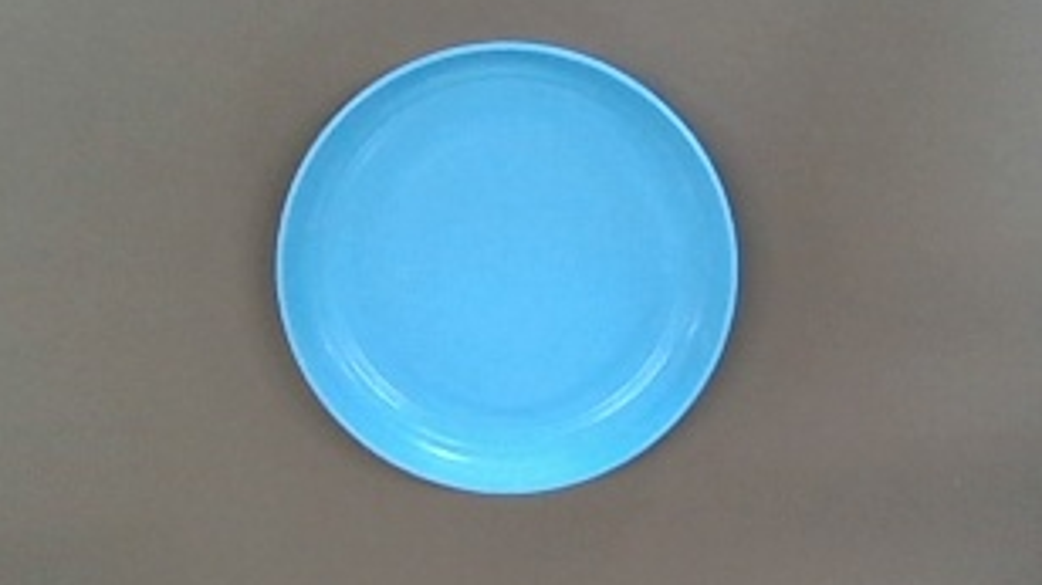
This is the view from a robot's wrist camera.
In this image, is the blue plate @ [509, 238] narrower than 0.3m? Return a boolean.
True
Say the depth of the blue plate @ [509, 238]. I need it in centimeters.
58.3cm
